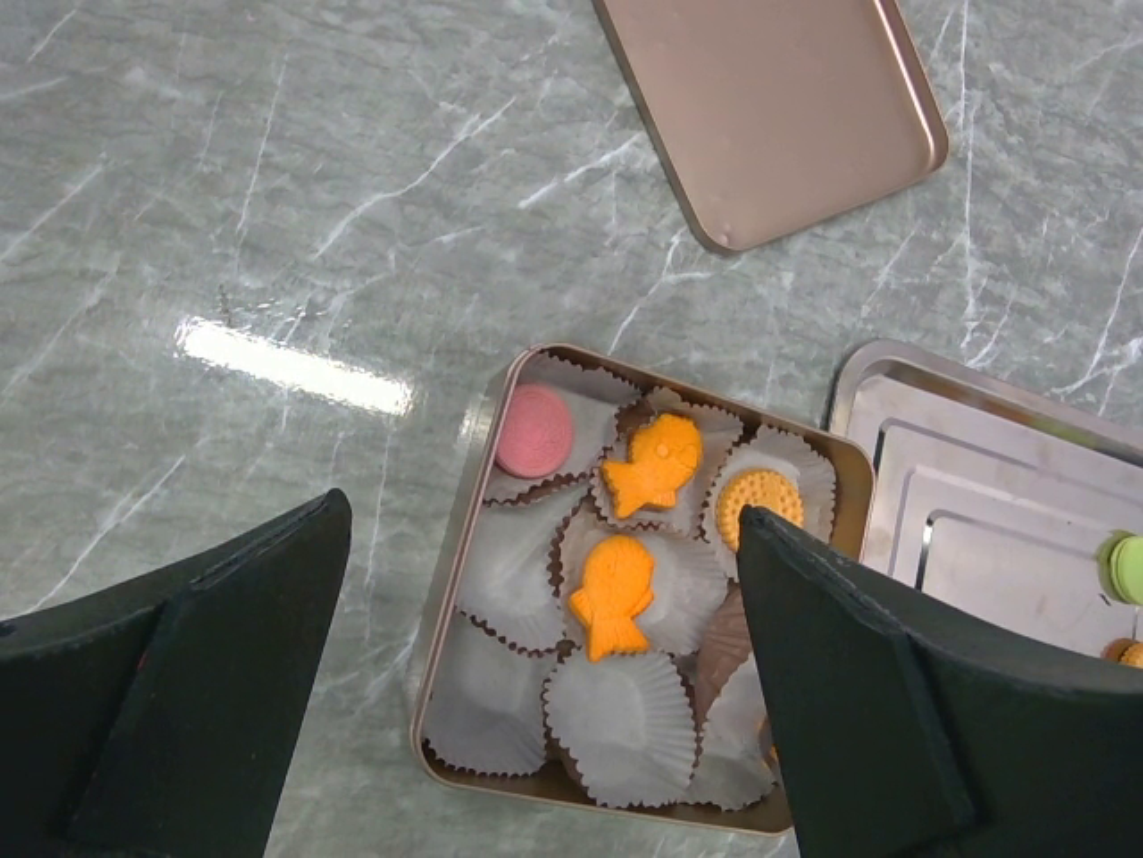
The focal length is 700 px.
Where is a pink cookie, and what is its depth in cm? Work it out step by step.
Position in the image: (538, 437)
Opposite edges: (526, 477), (550, 389)
Size in the image = √((550 − 526)² + (477 − 389)²) = 91 px
Real size ≈ 4.4 cm
Depth = focal length × real size / size in the image = 700 × 4.4 / 91 = 33.8 cm
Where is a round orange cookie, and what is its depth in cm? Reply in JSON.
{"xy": [768, 490], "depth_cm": 36.4}
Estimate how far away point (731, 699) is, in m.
0.298
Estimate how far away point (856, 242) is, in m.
0.409
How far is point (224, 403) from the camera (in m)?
0.306
